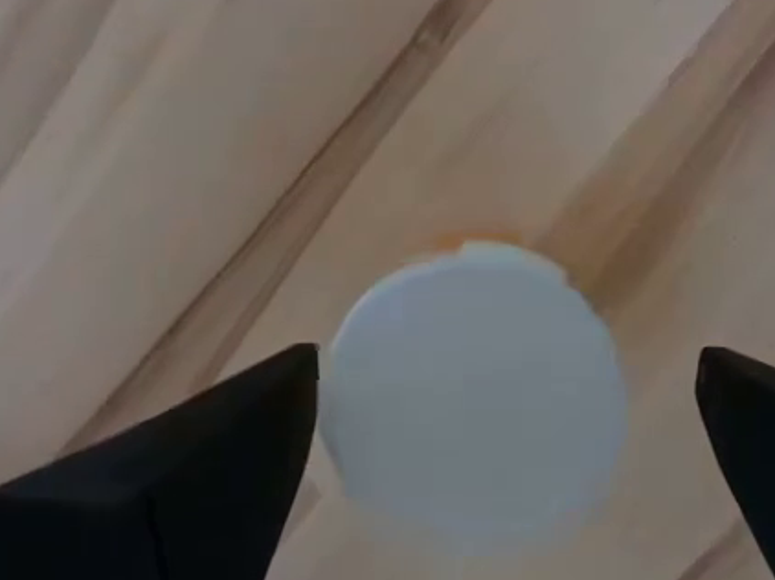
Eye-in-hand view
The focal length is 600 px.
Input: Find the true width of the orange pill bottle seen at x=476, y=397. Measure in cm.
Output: Roughly 4.5 centimeters
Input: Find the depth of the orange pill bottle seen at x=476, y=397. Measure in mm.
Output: Roughly 86 millimeters
